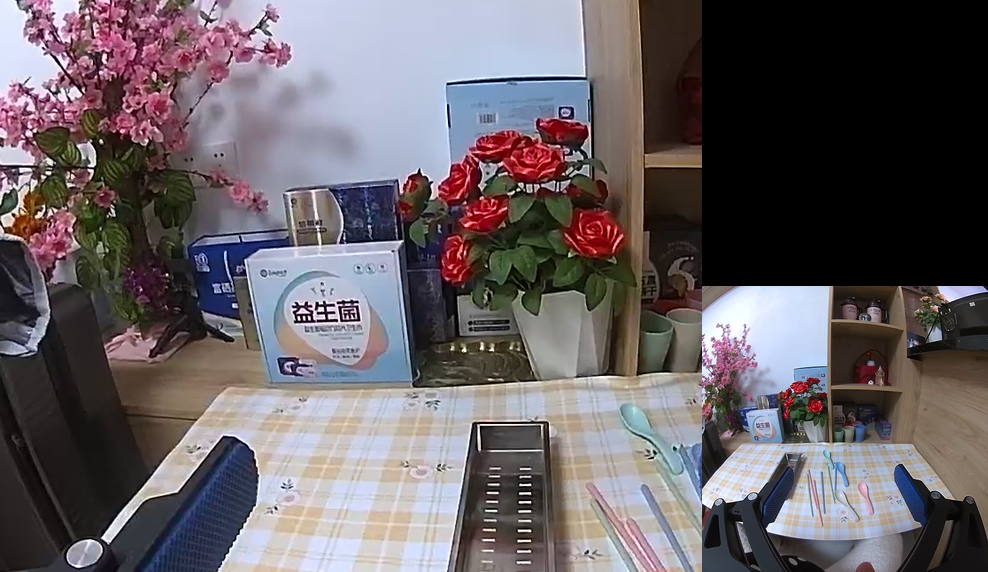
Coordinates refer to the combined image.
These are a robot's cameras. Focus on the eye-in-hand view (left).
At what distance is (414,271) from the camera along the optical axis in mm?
1004

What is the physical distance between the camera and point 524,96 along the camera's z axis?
92.5cm

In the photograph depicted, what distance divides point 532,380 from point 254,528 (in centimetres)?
51.8

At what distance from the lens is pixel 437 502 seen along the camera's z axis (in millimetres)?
588

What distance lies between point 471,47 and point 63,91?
0.862 metres

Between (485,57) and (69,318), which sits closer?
(69,318)

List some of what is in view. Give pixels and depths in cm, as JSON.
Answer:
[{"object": "steel tray", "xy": [503, 515], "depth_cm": 54.3}]

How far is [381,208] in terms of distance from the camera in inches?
38.13

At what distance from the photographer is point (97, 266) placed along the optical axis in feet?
3.876

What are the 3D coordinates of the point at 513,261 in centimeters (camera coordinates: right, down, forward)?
(20.2, -3.0, 66.1)

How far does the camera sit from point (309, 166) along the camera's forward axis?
3.839ft

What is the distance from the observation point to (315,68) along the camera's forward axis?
110.1 cm

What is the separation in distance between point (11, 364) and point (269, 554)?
0.493m

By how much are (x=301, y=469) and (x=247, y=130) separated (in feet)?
2.558

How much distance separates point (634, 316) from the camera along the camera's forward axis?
71.3 cm

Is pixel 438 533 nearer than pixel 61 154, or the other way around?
pixel 438 533

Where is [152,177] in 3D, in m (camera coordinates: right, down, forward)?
(-0.445, -0.230, 1.133)

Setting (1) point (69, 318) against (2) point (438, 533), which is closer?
(2) point (438, 533)
